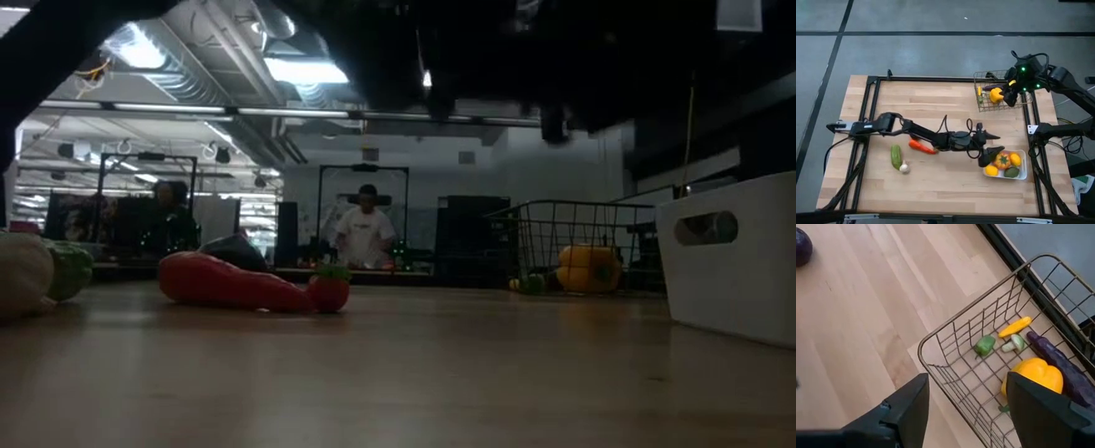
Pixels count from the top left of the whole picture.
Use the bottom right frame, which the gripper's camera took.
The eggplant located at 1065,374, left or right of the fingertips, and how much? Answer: Right by 17.0 cm.
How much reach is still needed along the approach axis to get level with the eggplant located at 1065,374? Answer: Roughly 19.5 cm.
